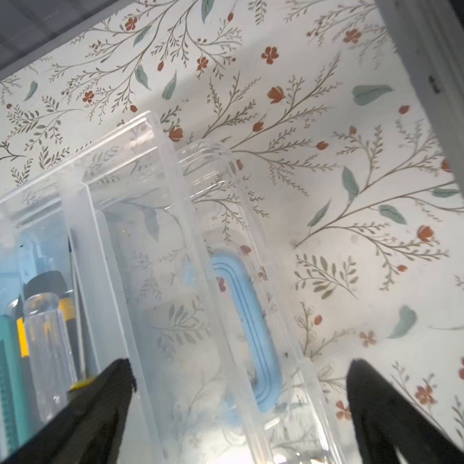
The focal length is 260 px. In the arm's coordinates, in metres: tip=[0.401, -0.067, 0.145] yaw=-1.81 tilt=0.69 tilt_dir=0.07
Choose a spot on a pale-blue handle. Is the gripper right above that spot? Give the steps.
Pale-blue handle: pixel (244, 301)
Going straight down, the gripper lands at: (275, 318)
Gap right in the image ~ -0.027 m
Gap up in the image ~ 0.014 m
Image right, in the arm's axes = (cos(yaw), sin(yaw)) = (cos(-1.81), sin(-1.81)) = (-0.237, -0.972)
Image up, in the arm's axes = (-sin(yaw), cos(yaw)) = (0.972, -0.237)
Move = gap right * image right + gap up * image up = -0.027 * (-0.237, -0.972) + 0.014 * (0.972, -0.237) = (0.020, 0.023) m
Goal = tip + move = (0.401, -0.067) + (0.020, 0.023) = (0.421, -0.044) m
Length of the move = sqrt(0.020**2 + 0.023**2) = 0.030 m
Lined up (within 0.02 m)? 0.030 >= 0.02, so no
